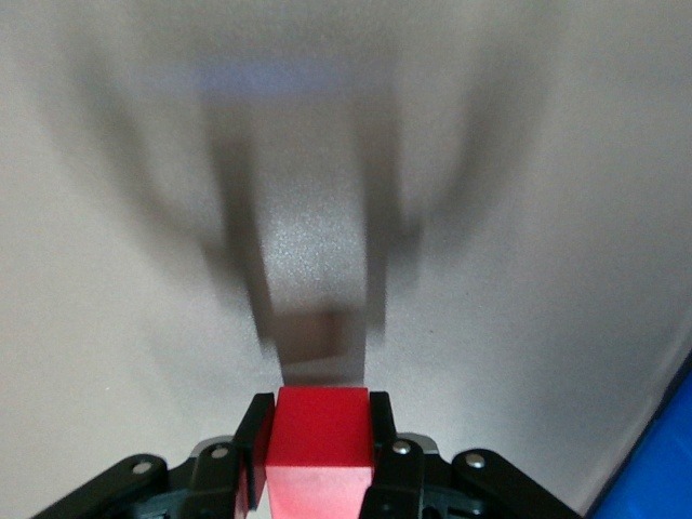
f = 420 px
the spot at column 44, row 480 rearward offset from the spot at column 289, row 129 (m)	0.09
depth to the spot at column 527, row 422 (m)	0.22
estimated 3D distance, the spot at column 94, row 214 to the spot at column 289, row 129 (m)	0.07
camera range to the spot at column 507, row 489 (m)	0.10
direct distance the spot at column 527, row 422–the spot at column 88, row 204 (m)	0.22
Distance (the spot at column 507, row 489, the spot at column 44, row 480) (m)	0.23
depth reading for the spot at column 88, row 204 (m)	0.13
